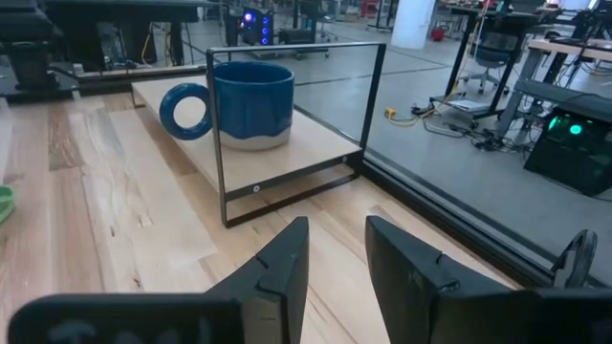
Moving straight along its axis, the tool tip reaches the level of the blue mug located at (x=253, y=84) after 26cm.
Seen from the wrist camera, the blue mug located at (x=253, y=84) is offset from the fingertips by 7cm to the left.
